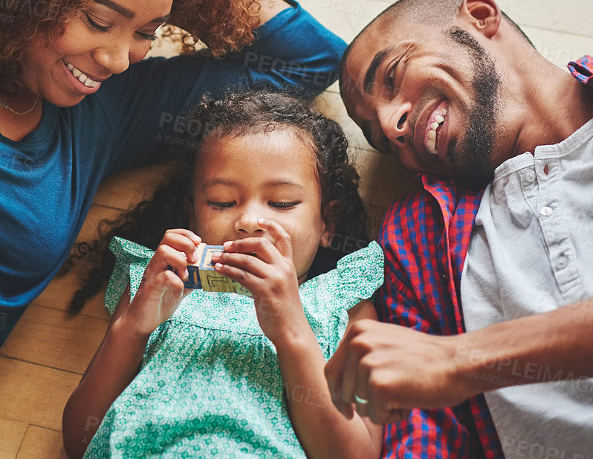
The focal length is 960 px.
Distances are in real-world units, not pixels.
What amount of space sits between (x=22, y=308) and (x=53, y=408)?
0.25 metres

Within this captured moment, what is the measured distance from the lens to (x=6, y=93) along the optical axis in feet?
6.06

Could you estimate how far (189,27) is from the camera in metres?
2.06

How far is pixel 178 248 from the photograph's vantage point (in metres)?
1.77

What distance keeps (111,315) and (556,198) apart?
94 cm

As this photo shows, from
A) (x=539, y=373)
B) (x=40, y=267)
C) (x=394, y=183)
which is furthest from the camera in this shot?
(x=394, y=183)

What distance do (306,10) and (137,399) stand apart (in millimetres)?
1255

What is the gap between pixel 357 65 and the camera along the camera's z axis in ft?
6.95

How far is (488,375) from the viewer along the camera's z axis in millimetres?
1568

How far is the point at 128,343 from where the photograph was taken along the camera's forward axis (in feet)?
5.86

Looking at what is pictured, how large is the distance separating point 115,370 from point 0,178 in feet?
1.37

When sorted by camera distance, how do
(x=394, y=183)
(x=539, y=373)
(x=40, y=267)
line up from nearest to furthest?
1. (x=539, y=373)
2. (x=40, y=267)
3. (x=394, y=183)

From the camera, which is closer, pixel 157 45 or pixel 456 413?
pixel 456 413

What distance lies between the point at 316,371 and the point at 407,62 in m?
0.70

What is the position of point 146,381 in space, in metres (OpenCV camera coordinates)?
(-0.28, 0.28, 1.76)

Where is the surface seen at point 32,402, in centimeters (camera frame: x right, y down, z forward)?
(-57, 37, 203)

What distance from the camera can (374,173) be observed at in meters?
2.33

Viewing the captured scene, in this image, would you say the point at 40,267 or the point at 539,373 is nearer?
the point at 539,373

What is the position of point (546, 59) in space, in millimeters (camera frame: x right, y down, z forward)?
(545, -373, 2159)

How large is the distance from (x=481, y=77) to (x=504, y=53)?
0.10 m

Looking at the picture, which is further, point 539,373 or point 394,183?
point 394,183

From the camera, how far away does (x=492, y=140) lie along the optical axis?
1.99 metres

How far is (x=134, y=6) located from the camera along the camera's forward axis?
1752 mm
